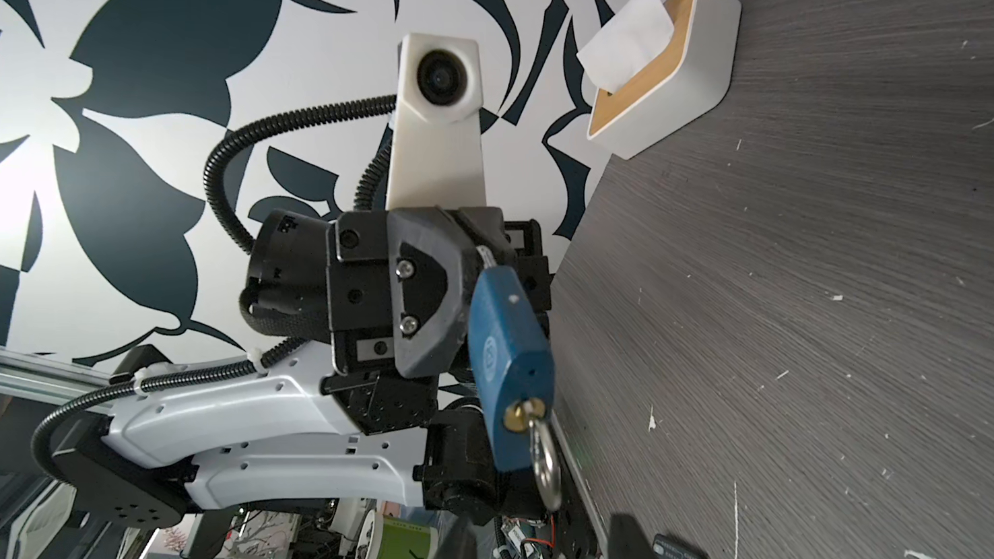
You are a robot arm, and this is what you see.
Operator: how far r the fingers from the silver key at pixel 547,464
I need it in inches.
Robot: 0.7 inches
